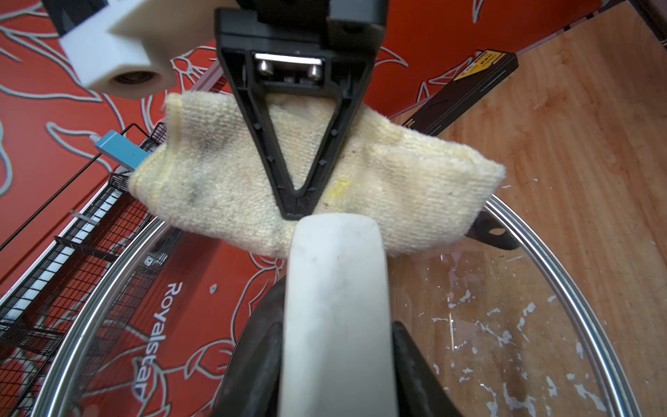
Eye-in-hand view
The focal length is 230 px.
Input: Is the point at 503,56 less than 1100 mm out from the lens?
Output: Yes
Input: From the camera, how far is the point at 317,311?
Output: 75 mm
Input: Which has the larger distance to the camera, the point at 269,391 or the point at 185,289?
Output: The point at 185,289
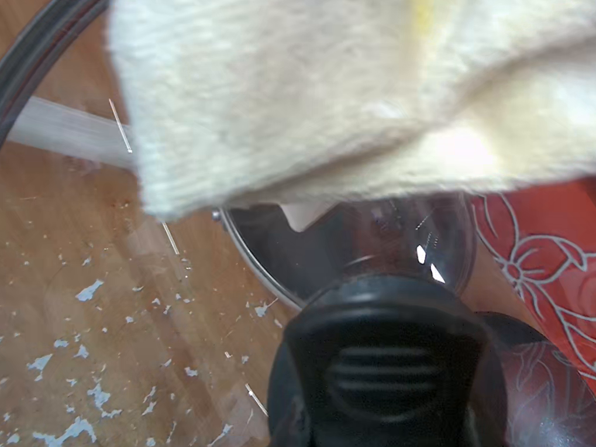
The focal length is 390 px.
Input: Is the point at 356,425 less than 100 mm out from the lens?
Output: Yes
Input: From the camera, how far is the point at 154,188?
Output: 97 mm
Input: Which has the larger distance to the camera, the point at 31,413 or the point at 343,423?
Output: The point at 31,413
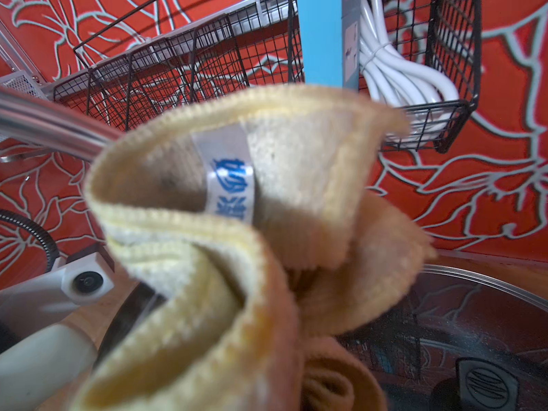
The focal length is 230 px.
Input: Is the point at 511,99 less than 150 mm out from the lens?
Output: No
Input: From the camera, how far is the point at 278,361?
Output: 58 mm
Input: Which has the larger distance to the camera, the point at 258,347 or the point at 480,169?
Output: The point at 480,169
